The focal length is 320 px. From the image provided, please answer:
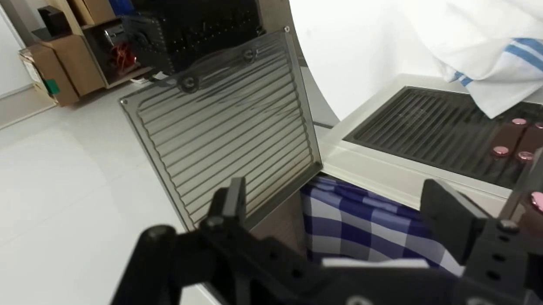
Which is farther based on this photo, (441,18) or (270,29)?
(270,29)

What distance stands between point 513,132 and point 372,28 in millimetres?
336

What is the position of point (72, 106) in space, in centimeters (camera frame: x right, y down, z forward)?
(-127.8, -29.8, 205.6)

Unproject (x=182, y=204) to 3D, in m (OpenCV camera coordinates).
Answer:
(-0.090, 0.052, 0.323)

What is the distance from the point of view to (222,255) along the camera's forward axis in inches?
4.05

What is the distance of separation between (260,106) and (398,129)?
219mm

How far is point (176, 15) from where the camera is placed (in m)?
1.638

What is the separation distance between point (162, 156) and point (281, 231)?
0.852 ft

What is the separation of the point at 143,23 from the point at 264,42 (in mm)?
1555

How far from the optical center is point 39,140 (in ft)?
5.671

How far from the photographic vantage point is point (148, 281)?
8.7 cm

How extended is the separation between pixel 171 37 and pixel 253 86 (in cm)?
144.3

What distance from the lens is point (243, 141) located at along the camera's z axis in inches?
14.36

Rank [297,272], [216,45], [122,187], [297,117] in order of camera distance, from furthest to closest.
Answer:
1. [216,45]
2. [122,187]
3. [297,117]
4. [297,272]

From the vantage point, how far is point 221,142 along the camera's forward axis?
1.133 feet

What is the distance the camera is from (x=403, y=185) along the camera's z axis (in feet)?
1.199

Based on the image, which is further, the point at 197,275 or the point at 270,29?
the point at 270,29

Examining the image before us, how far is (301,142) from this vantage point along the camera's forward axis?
429 mm

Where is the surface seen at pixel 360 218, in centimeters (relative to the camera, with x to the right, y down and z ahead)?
(11.9, 8.7, 42.5)

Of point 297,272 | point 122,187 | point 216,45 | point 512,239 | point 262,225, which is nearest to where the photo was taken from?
point 297,272

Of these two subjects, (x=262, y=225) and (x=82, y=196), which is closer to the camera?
(x=262, y=225)

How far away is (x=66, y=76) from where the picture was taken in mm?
1883

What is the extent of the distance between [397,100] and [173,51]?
1397mm
